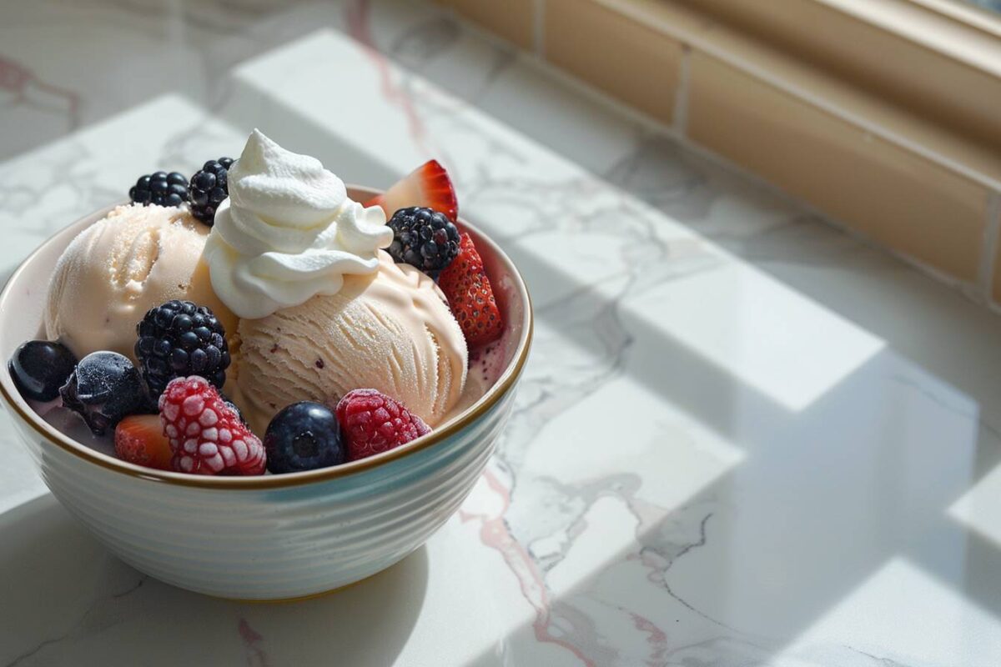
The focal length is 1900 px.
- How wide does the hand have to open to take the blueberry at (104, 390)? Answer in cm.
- 1.9 cm
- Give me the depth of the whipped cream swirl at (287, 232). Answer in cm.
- 45.9 cm
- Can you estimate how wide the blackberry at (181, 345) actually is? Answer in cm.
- 2.1 cm
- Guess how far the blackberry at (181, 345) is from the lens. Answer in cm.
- 43.5 cm
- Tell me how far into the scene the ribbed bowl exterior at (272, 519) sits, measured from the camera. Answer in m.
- 0.426 m
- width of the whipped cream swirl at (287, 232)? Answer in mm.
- 43 mm
